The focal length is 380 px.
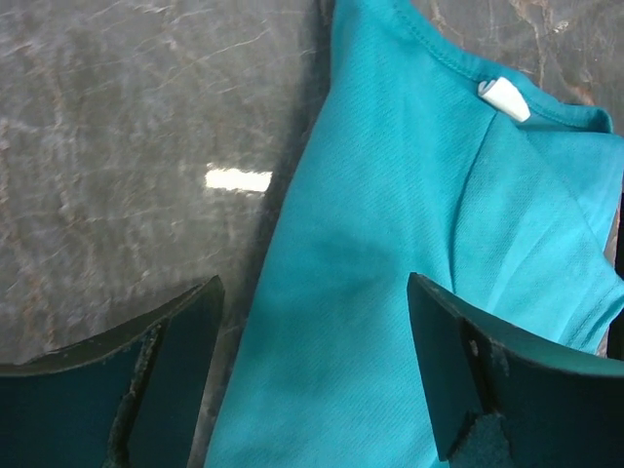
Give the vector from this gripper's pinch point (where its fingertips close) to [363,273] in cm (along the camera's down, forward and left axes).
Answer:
(-0.3, 0.4, -2.0)

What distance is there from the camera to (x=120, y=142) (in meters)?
0.138

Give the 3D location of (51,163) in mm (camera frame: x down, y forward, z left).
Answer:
(-25, 130, 92)

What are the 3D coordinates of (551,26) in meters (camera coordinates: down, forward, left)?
(-0.124, 0.223, -0.138)

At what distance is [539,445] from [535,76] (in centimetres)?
22.1

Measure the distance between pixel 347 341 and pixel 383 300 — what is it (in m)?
0.022

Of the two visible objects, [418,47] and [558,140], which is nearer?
[418,47]

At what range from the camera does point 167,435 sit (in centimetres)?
9.4

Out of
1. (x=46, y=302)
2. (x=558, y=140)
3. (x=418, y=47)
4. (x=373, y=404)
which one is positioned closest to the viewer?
(x=46, y=302)

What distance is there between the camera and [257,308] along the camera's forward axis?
0.144 metres

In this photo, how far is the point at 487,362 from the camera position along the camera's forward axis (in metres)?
0.078

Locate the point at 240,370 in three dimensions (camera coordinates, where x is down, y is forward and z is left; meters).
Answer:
(0.051, 0.144, 0.029)

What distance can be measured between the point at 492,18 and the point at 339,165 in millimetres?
139

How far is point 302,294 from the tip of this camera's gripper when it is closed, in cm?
1.0

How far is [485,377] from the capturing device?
7.9cm

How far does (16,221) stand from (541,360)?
6.11 inches

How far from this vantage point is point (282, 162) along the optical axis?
0.163m

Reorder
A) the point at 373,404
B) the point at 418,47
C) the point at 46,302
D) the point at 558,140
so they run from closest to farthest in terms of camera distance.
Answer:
the point at 46,302, the point at 373,404, the point at 418,47, the point at 558,140

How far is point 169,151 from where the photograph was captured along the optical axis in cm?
14.5

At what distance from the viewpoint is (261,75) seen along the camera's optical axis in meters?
0.158

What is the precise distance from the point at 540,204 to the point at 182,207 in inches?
6.84

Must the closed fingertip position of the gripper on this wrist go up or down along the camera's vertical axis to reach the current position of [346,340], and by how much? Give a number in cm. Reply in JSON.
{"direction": "down", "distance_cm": 2.2}

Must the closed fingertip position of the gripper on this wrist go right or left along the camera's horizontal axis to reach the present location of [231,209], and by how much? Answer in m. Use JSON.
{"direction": "left", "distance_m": 0.033}

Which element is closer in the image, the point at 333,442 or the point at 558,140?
the point at 333,442

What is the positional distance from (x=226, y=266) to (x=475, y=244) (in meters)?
0.115

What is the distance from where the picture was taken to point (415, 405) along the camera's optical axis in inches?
6.34

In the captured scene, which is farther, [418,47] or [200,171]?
[418,47]
